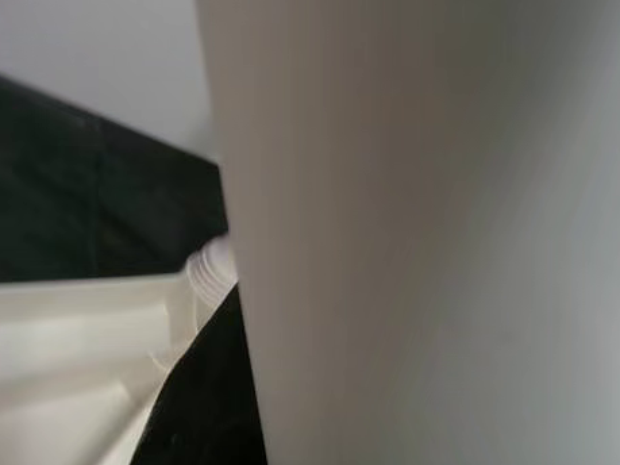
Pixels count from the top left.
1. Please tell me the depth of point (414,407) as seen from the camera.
Somewhere near 5.6 centimetres.
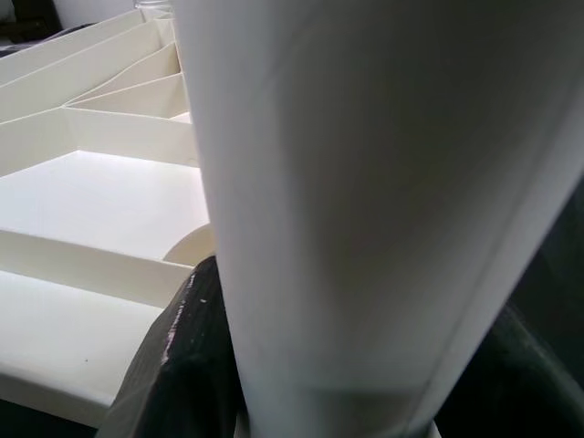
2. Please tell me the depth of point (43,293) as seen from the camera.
Somewhere near 12.9 centimetres.
